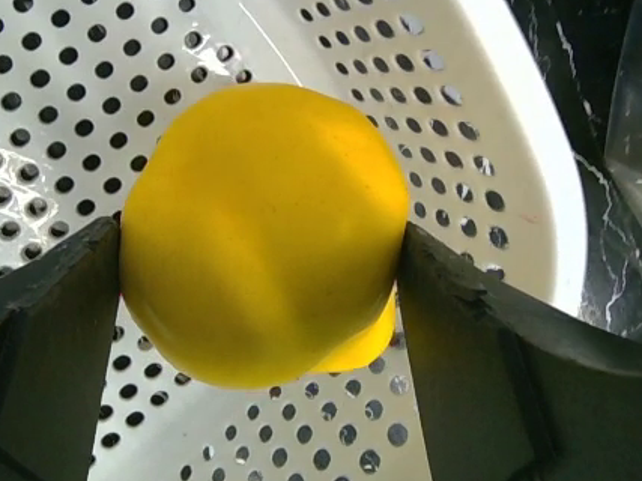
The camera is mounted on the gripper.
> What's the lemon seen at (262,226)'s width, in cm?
6 centimetres
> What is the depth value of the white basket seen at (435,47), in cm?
15 centimetres
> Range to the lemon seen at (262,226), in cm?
12 centimetres
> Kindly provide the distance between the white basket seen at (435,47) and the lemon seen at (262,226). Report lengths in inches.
3 inches
